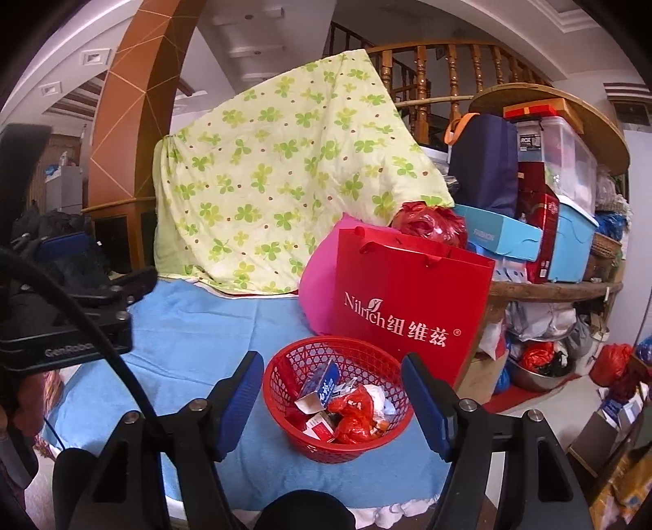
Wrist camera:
Depth of the spot at pixel column 382, row 275 from the viewer? No need to be exact. Answer: 465 mm or so.
Depth of the spot at pixel column 461, row 334 from the viewer? No need to be exact. Answer: 413 mm or so.
Depth of the spot at pixel column 174, row 397 from the viewer? No need to be exact. Answer: 434 mm or so.
Depth of the spot at pixel column 487, row 206 from the viewer? No need to be exact. Answer: 657 mm or so.
Depth of the spot at pixel column 268, row 428 from the viewer? No need to be exact. Answer: 407 mm or so.
Depth of the spot at pixel column 492, row 244 from the viewer? No need to be exact. Answer: 582 mm or so.
How far is the spot at pixel column 474, row 132 from where the picture was taken? No need to be exact. Answer: I'd estimate 589 mm.
